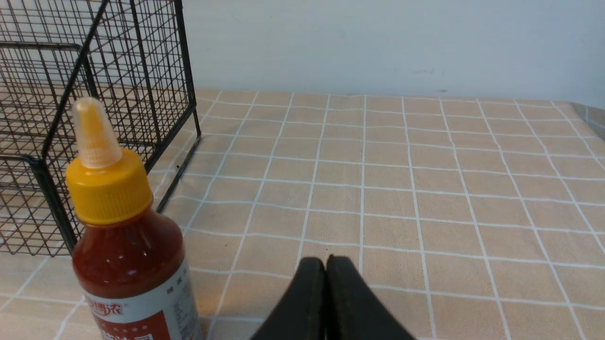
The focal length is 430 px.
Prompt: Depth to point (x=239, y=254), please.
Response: Roughly 0.339 meters from the viewpoint.

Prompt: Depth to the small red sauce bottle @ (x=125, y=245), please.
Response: Roughly 0.194 meters from the viewpoint.

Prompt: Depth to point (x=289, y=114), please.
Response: Roughly 0.544 meters from the viewpoint.

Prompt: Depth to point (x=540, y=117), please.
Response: Roughly 0.543 meters from the viewpoint.

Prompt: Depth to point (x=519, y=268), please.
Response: Roughly 0.334 meters from the viewpoint.

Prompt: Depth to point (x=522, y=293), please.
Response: Roughly 0.314 meters from the viewpoint.

